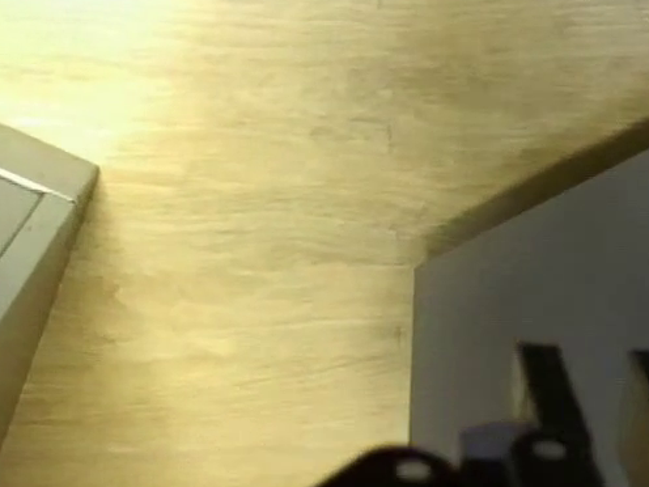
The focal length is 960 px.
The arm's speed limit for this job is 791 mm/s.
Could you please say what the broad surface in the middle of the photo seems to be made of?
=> It seems to be made of light wood or a wood-look material.
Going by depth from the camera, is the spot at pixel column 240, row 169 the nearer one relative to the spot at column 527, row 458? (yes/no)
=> No
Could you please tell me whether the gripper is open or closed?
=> It appears to be open.
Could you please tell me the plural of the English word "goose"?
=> Geese
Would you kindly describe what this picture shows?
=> A light, wood-grained surface is seen with a pale panelled object at the left edge, a large flat grey object at the right, and dark gripper parts at the lower right.
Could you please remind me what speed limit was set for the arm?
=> The arm's speed limit is 791 mm/s.
